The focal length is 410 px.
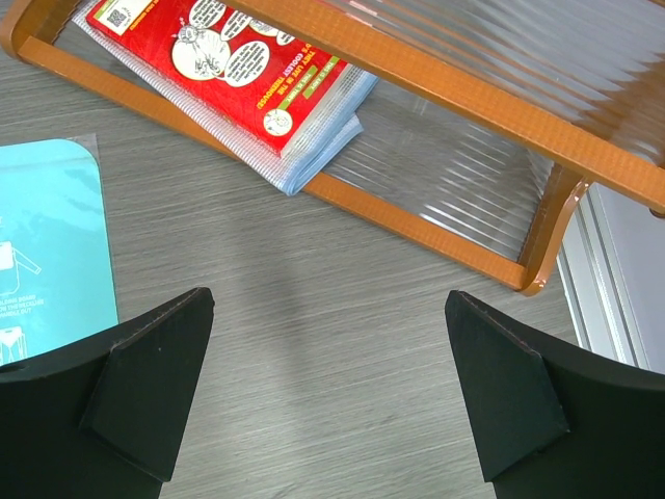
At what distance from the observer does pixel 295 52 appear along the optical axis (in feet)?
1.110

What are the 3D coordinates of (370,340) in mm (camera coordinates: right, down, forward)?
(31, 79, 352)

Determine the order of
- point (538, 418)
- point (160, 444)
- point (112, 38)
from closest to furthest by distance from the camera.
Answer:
point (538, 418)
point (160, 444)
point (112, 38)

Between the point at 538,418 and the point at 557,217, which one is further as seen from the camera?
the point at 557,217

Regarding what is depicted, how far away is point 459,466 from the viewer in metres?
0.345

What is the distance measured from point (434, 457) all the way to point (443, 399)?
0.159 ft

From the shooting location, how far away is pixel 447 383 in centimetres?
35.3

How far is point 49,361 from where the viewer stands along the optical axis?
0.079 metres

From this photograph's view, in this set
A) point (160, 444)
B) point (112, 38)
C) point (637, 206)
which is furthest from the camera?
point (637, 206)

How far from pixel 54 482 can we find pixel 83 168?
0.342 m

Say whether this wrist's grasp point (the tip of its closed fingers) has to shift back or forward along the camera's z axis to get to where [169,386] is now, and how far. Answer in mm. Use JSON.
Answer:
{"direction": "back", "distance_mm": 38}

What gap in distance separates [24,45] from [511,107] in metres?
0.381

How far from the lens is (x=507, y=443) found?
0.097 metres

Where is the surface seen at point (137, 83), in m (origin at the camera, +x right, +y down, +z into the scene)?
(-0.170, -0.143, 0.349)

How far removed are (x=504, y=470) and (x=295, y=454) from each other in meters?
0.272

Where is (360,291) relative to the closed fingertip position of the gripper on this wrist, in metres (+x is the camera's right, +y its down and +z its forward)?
(0.025, 0.019, 0.207)

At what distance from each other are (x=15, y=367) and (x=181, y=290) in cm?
27.5

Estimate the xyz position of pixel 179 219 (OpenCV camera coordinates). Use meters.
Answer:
(-0.133, -0.025, 0.350)

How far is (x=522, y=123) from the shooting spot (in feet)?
0.727

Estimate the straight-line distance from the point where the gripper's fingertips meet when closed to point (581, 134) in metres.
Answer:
0.178

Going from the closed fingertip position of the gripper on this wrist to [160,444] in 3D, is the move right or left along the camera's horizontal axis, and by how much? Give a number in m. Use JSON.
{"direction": "left", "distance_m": 0.043}

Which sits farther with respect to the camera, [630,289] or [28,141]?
[630,289]

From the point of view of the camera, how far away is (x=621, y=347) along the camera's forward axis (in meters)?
0.382

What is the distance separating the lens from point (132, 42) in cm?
32.8

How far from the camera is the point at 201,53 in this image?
0.331 m

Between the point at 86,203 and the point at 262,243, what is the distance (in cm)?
15.3
